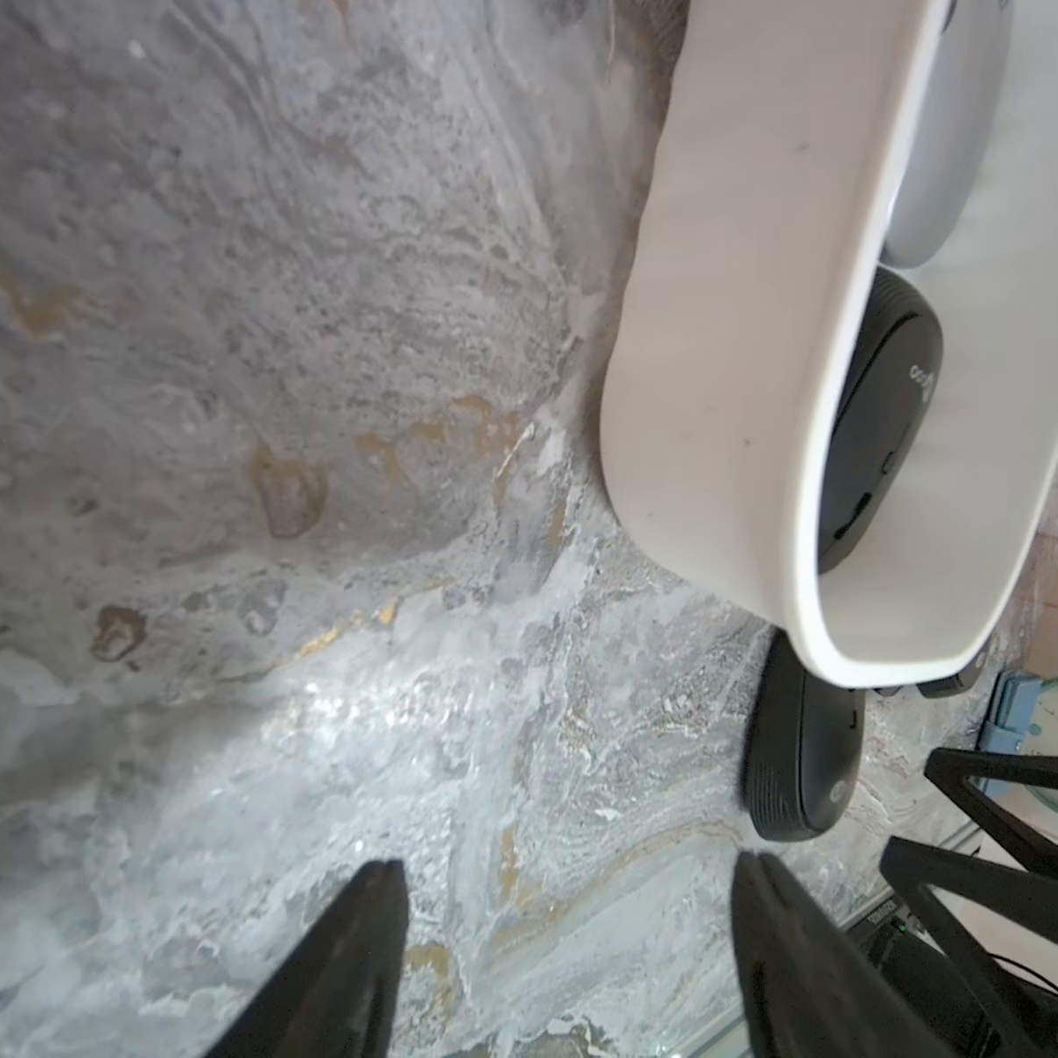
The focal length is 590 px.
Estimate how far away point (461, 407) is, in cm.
12.4
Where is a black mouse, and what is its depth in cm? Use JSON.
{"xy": [804, 725], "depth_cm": 21.9}
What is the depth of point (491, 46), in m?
0.111
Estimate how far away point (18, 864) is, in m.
0.092
